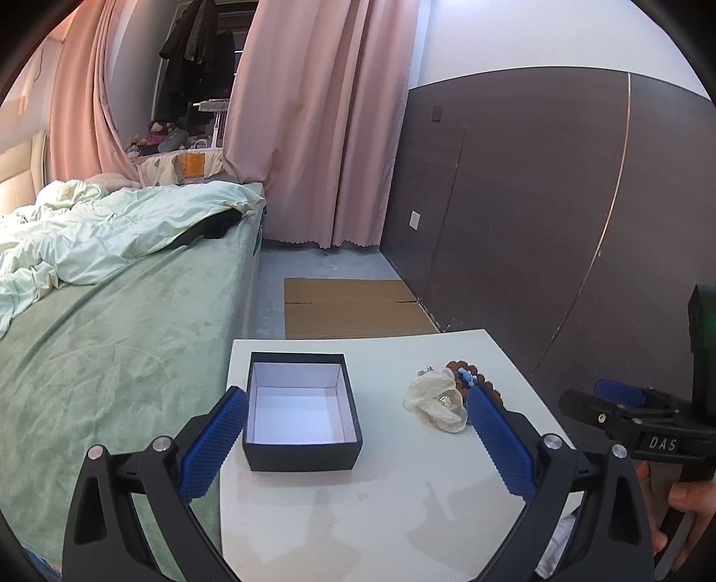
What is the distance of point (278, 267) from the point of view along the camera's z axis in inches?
61.52

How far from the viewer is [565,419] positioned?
1.884 feet

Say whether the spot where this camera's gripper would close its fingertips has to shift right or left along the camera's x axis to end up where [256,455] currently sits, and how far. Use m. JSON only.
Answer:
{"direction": "left", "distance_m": 0.090}

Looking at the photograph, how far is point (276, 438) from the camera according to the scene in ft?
0.859

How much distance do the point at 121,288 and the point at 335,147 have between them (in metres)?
1.370

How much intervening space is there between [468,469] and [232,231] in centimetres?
82.6

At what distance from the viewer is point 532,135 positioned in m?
0.649

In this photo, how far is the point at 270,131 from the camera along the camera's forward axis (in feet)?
4.174

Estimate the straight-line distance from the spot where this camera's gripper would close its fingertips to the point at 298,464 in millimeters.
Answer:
158

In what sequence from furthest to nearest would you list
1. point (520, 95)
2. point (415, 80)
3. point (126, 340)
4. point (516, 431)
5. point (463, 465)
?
1. point (415, 80)
2. point (520, 95)
3. point (126, 340)
4. point (463, 465)
5. point (516, 431)

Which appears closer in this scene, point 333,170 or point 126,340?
point 126,340

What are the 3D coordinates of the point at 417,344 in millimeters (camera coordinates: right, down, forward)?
(96, 62, 439)

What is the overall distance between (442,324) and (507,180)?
701mm

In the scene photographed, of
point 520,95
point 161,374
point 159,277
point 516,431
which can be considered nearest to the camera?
point 516,431

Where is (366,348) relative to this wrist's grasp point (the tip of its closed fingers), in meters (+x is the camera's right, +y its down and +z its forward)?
(0.012, 0.029, 0.287)

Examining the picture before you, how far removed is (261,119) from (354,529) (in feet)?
5.523

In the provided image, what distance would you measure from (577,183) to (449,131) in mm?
760

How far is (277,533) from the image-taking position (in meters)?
0.175

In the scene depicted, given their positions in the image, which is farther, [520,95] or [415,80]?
[415,80]

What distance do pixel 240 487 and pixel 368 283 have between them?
4.552ft

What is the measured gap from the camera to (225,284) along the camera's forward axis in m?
0.520

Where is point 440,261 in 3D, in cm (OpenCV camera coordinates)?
(38.5, -21.4, 125.2)

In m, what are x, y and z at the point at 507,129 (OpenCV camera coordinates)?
(0.548, -0.654, 0.748)

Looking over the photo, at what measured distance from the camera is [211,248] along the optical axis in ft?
2.123

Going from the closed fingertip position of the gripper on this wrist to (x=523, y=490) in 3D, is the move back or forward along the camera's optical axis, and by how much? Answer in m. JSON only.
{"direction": "back", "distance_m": 0.074}

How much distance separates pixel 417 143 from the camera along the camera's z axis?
137.2cm
